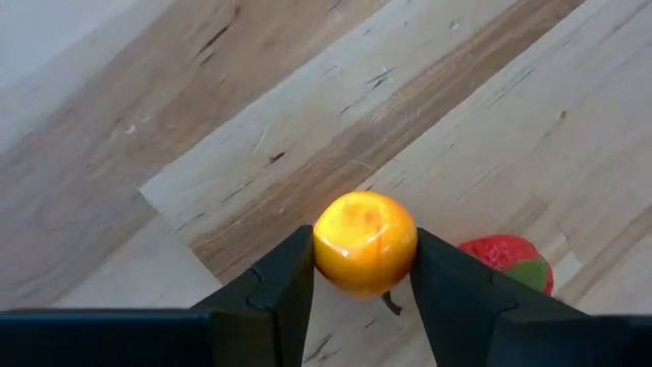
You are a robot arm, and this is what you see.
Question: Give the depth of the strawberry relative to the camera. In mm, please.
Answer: 106

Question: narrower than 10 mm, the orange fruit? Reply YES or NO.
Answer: NO

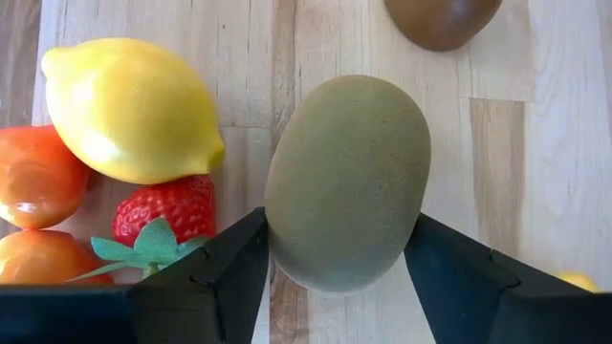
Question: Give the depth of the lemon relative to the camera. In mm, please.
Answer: 83

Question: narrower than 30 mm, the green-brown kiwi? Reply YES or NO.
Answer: NO

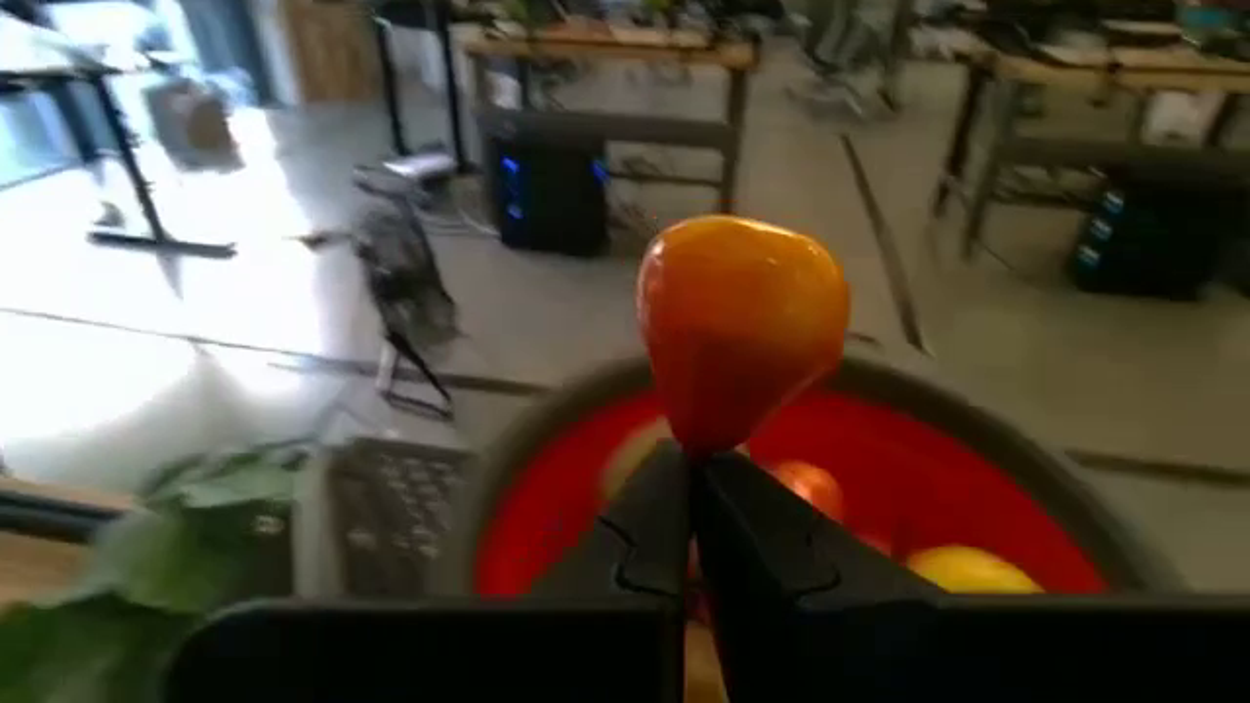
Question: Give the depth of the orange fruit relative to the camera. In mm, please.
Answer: 89

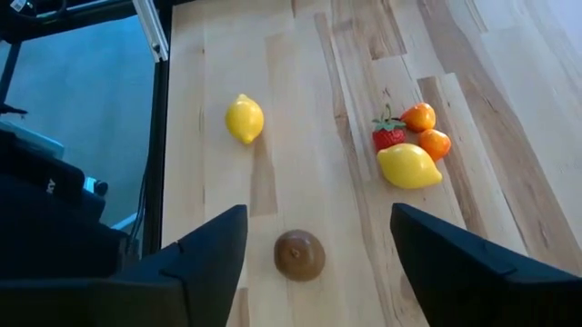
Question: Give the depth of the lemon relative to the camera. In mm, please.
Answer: 321

